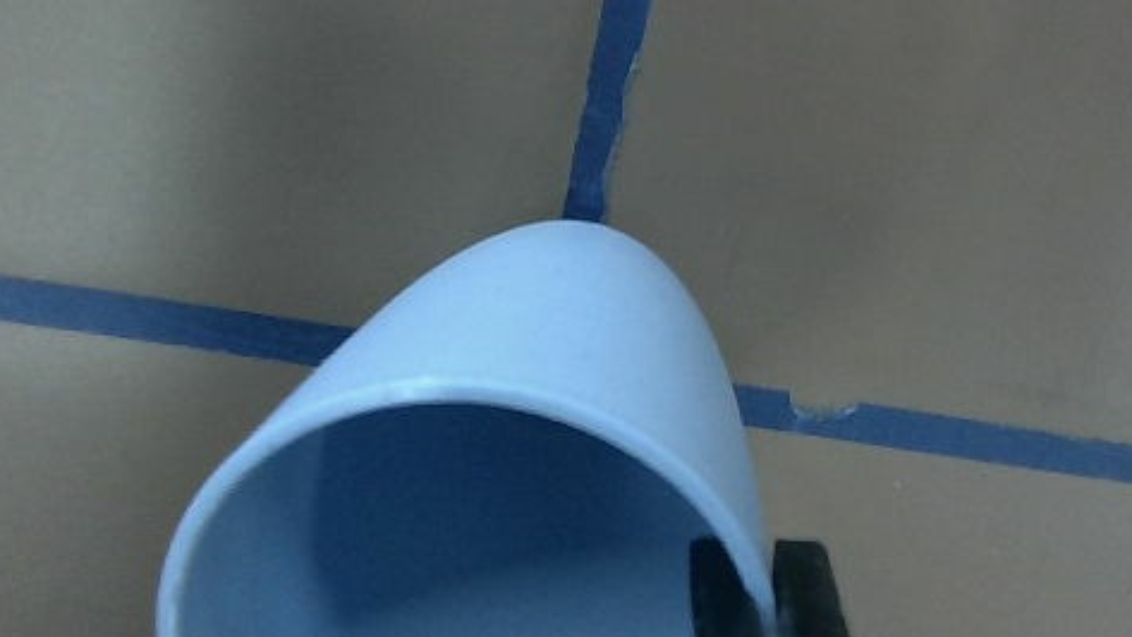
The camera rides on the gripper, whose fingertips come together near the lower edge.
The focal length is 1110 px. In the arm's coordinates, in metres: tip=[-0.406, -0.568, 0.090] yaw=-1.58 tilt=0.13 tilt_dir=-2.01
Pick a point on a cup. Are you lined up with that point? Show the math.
Cup: pixel (458, 523)
Going straight down, the gripper lands at: (678, 397)
Error right in the image ≈ -0.047 m
Error up in the image ≈ -0.006 m
Image right, in the arm's axes = (cos(yaw), sin(yaw)) = (cos(-1.58), sin(-1.58)) = (-0.009, -1.000)
Image up, in the arm's axes = (-sin(yaw), cos(yaw)) = (1.000, -0.009)
Move = error right * image right + error up * image up = -0.047 * (-0.009, -1.000) + (-0.006) * (1.000, -0.009) = (-0.006, 0.047) m
Goal = tip + move = (-0.406, -0.568) + (-0.006, 0.047) = (-0.412, -0.521) m
Distance to move = sqrt((-0.006)^2 + 0.047^2) = 0.047 m
Lined up (within 0.02 m)? 0.047 >= 0.02, so no
